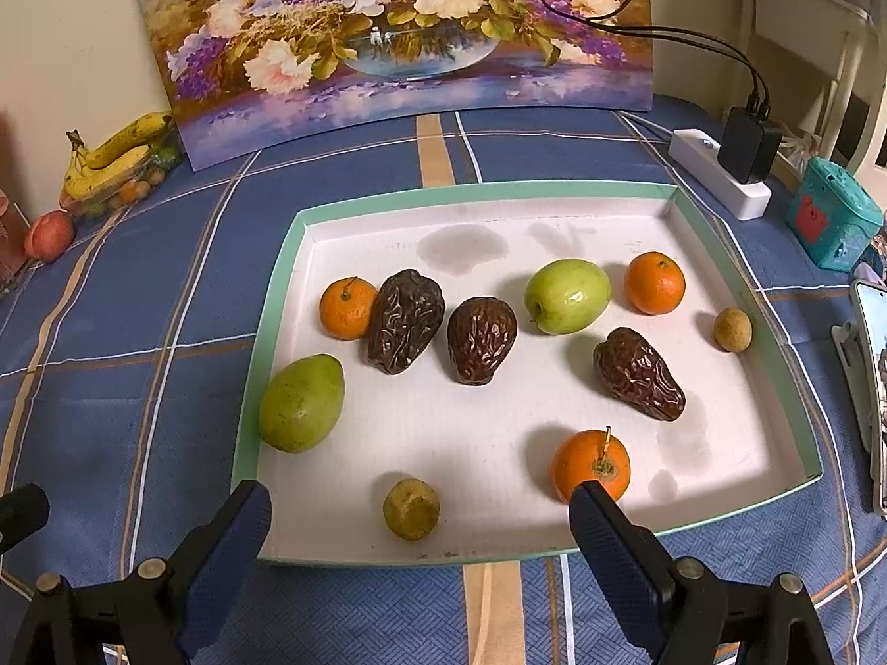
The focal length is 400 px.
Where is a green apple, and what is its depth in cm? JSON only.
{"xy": [567, 295], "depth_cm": 19.0}
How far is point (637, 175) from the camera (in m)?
0.29
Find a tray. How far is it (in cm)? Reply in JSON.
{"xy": [739, 449], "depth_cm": 16.4}
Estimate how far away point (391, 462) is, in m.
0.19
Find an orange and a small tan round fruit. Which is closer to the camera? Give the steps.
Orange: at (655, 283), depth ~ 19.4 cm
Small tan round fruit: at (410, 508), depth ~ 16.1 cm
Comparison: 16.1 < 19.4
Answer: small tan round fruit
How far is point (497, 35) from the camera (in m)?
0.32
